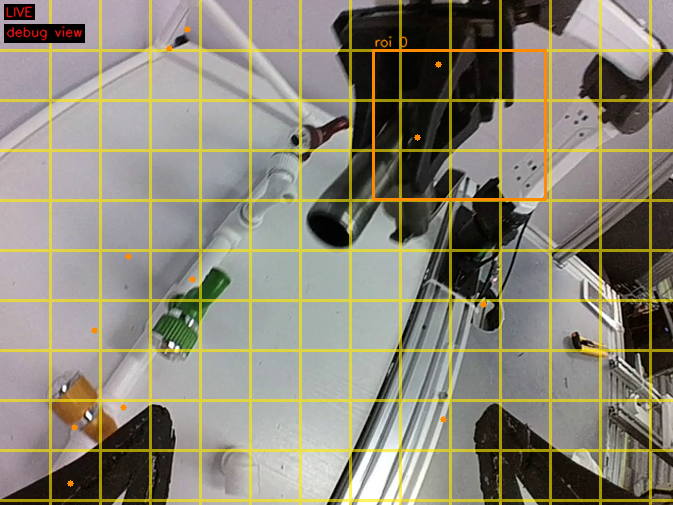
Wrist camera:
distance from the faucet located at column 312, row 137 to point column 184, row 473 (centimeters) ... 42.6
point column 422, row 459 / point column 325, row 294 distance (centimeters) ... 25.4
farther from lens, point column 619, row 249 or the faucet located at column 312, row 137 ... point column 619, row 249
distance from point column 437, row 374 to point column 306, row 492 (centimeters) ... 23.5
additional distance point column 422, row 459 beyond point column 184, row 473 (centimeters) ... 7.8
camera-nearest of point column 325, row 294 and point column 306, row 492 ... point column 306, row 492
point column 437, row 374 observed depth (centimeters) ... 45.6
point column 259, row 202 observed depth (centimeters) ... 41.4
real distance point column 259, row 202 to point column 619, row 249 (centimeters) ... 144.8
